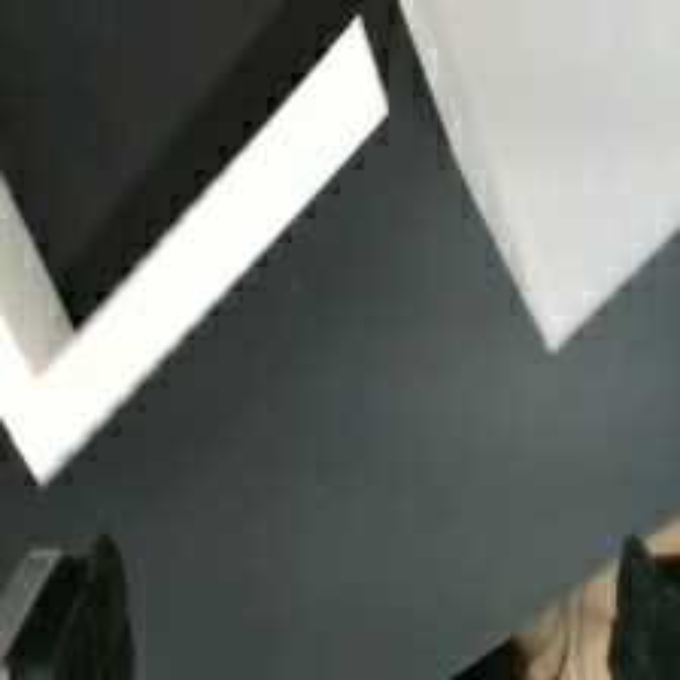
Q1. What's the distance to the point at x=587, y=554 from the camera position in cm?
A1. 22.7

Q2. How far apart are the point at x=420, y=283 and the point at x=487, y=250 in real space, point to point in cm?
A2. 2.9

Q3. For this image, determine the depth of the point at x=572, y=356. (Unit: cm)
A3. 20.8

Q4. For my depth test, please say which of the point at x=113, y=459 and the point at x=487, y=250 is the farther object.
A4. point at x=113, y=459

